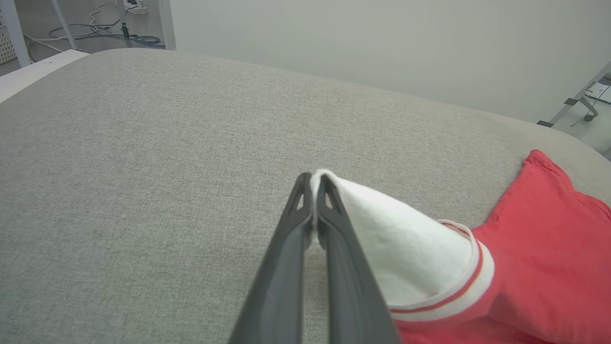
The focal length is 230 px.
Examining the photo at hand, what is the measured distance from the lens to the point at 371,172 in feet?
0.818

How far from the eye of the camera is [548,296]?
180 mm

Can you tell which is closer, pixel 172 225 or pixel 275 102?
pixel 172 225

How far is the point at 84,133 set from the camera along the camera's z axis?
8.54 inches

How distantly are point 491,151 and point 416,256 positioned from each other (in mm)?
317

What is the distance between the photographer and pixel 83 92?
264 mm

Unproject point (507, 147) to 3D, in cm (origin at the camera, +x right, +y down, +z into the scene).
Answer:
(31.7, -2.5, 35.5)

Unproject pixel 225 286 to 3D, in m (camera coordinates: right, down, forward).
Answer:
(-0.053, 0.082, 0.153)

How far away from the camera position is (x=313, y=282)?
0.164 metres

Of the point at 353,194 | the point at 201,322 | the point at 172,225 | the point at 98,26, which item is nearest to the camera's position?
the point at 353,194

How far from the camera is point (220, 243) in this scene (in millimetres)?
170

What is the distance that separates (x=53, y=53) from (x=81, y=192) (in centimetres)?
131.9

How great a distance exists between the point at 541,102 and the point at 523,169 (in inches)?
24.37

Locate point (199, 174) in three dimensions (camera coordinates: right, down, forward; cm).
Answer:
(-9.4, 1.0, 20.6)

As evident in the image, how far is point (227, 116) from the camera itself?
0.269 meters

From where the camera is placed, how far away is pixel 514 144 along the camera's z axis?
371 millimetres

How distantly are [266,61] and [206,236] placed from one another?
58.0 centimetres

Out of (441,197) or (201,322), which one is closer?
(201,322)

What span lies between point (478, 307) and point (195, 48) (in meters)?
0.745

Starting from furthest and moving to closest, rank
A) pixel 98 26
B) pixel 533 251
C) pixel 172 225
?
pixel 98 26, pixel 533 251, pixel 172 225

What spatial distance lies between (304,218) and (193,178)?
0.518 ft

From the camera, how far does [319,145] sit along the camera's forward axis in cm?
26.1

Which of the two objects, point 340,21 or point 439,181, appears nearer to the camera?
point 439,181
